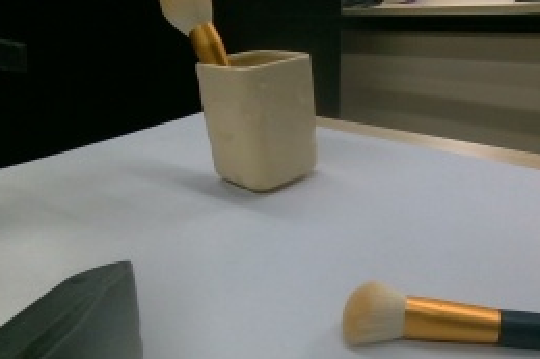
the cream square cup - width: 9.6 cm
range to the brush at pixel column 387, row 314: 22.1 cm
